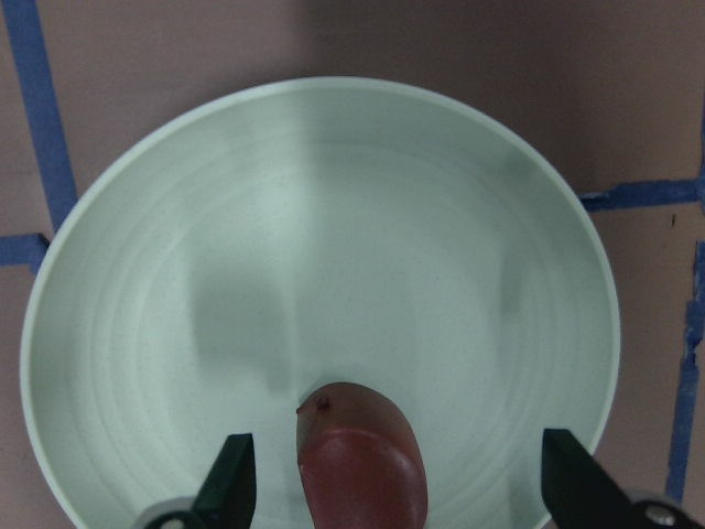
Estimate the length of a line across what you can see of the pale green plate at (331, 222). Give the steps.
Actual span ≈ 18.5 cm
Opposite edges: (30, 303), (617, 303)
Span in pixels = 617 - 30 = 587 px
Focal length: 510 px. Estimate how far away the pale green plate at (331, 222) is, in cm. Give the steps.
Depth = focal length * actual span / span in pixels = 510 * 18.5 / 587 = 16.1 cm
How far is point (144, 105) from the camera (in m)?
0.16
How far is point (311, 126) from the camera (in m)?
0.16
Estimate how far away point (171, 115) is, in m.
0.17
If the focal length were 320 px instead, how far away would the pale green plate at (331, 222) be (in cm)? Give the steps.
Depth = focal length * actual span / span in pixels = 320 * 18.5 / 587 = 10.1 cm
